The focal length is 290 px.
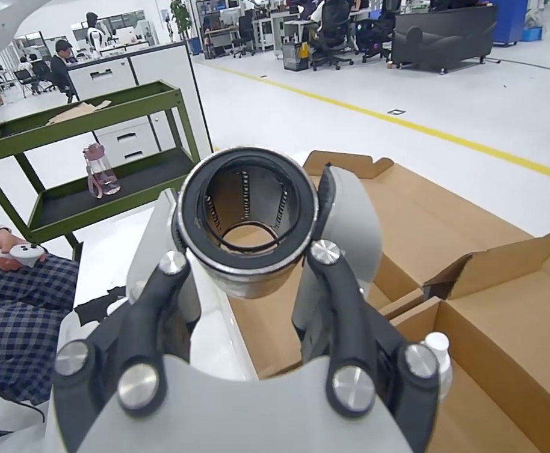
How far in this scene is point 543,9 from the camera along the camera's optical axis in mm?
4398

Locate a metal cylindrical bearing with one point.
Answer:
(249, 220)

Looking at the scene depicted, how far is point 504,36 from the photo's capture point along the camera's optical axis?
12.197ft

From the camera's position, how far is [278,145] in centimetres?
223.7

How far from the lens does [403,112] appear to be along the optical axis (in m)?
2.43

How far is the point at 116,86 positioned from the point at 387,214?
5.869 feet

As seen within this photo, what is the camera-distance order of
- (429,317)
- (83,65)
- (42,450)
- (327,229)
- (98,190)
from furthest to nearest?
(83,65), (98,190), (42,450), (429,317), (327,229)

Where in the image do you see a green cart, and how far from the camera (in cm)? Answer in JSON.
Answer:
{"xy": [64, 161], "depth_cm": 265.8}

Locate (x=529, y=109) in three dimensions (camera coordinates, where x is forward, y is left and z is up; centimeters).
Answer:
(221.4, -207.2, 93.9)

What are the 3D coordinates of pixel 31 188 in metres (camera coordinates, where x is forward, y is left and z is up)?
(2.289, 2.107, 0.314)

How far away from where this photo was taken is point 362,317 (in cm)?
7.7

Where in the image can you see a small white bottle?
[438, 350]

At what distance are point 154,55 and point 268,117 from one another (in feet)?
4.43

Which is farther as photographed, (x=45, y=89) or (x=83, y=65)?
(x=45, y=89)

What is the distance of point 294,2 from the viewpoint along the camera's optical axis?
4.08m

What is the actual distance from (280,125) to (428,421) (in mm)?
2670

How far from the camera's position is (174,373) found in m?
0.06

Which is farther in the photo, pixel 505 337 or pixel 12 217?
pixel 12 217

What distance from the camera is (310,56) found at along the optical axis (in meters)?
4.13

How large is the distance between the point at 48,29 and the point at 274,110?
5.45m
